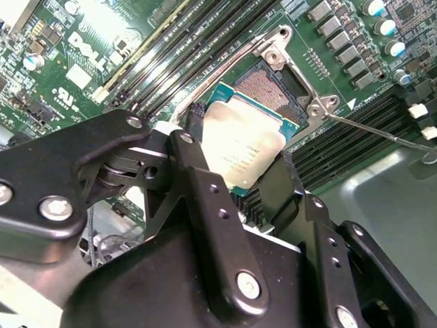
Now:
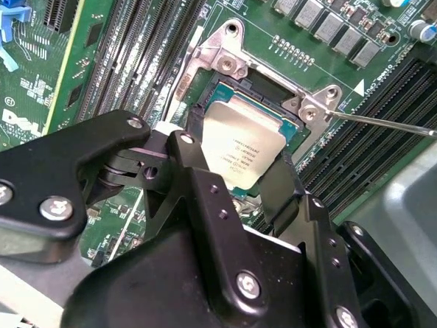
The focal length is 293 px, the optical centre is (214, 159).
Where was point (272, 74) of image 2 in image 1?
[300, 74]
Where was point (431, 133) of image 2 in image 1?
[397, 140]
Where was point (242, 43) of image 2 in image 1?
[286, 45]
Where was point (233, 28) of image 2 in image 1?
[284, 32]
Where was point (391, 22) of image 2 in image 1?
[385, 65]
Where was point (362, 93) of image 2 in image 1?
[352, 108]
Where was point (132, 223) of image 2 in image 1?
hidden
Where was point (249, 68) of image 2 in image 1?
[285, 64]
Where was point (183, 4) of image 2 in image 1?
[257, 2]
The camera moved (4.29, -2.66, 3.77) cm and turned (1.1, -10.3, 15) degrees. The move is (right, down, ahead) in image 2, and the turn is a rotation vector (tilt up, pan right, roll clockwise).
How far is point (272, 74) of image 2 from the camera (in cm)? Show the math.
Same point in image 1: (300, 74)
Lens distortion: small
With the camera's turn undone = (300, 74) rotated by (-1.1, 10.3, -15) degrees = (333, 47)
Parallax in x = 333 - 272 = 61 px
Pixels from centre = 333 - 214 = 119 px
Depth = (focal length * move right - pixels from centre * move ahead) / parallax = (293 * 4.29 - 119 * 3.77) / 61 = (1256.97 - 448.63) / 61 = 808.34 / 61 = 13.3 cm
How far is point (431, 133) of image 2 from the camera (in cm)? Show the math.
Same point in image 1: (397, 140)
Lens distortion: small
With the camera's turn undone = (397, 140) rotated by (-1.1, 10.3, -15) degrees = (466, 83)
Parallax in y = 83 - 133 = -50 px
Pixels from centre = 83 - 159 = -76 px
Depth = (focal length * move down - pixels from centre * move ahead) / parallax = (293 * (-2.66) - (-76) * 3.77) / (-50) = (-779.38 - (-286.52)) / (-50) = -492.86 / (-50) = 9.9 cm
